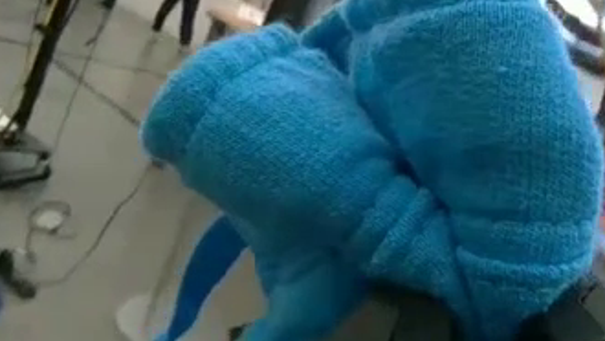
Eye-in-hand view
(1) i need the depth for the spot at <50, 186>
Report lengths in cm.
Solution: The spot at <50, 186> sits about 301.2 centimetres away.
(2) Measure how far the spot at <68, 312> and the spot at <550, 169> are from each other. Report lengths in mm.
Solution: That's roughly 2393 millimetres.
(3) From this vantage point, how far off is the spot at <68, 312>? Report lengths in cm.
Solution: 226.3 centimetres, roughly.
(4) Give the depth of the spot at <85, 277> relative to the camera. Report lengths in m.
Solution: Close to 2.479 metres.
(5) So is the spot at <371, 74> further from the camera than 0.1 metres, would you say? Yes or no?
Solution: No
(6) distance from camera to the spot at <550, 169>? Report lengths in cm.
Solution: About 7.2 centimetres from the camera.
